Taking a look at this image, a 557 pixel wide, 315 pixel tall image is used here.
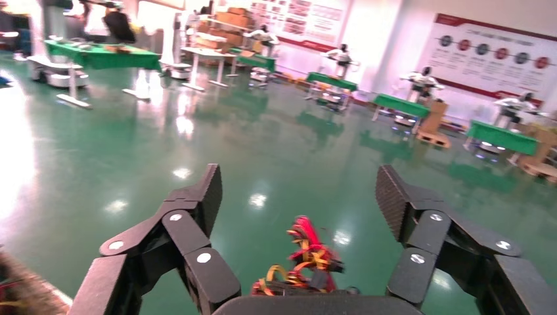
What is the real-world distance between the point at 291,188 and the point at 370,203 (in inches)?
32.05

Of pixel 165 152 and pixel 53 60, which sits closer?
pixel 165 152

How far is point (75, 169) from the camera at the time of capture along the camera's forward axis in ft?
7.203

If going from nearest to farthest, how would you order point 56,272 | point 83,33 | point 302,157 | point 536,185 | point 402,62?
1. point 56,272
2. point 302,157
3. point 536,185
4. point 83,33
5. point 402,62

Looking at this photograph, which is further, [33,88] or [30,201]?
[33,88]

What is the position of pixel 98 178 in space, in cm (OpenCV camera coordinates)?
(-137.8, 13.2, 215.5)

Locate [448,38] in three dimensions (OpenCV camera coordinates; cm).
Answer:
(431.4, -314.2, 727.9)

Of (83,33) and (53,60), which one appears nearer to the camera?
(53,60)

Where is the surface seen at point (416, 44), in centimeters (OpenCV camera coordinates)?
(359.0, -309.2, 754.2)

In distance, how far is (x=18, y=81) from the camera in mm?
3597

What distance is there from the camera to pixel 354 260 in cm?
198.1

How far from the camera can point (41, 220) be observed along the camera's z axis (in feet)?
5.488

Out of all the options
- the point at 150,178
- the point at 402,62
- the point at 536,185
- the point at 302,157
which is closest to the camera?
the point at 150,178

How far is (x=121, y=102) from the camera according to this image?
371.9 cm

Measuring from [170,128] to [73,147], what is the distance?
1002mm

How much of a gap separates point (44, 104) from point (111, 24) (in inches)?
153.87

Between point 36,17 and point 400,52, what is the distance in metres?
7.642

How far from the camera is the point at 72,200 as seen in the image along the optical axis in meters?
1.884

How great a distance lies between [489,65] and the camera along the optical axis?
7.187m

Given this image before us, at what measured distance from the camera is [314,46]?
8274 millimetres

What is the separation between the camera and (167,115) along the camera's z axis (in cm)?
367.5

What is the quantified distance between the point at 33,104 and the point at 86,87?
0.939m

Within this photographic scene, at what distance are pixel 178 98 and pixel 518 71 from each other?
8026 mm
